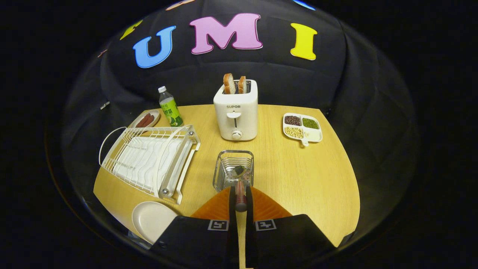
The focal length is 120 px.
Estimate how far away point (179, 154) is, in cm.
28.0
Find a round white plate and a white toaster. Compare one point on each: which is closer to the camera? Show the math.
Round white plate: at (155, 112), depth ≈ 54.9 cm
White toaster: at (234, 105), depth ≈ 30.0 cm
Compare the depths: 30.0 < 54.9
Answer: white toaster
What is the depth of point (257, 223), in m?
0.063
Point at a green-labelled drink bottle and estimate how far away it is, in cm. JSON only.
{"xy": [166, 99], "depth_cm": 36.0}
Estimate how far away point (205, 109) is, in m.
0.557
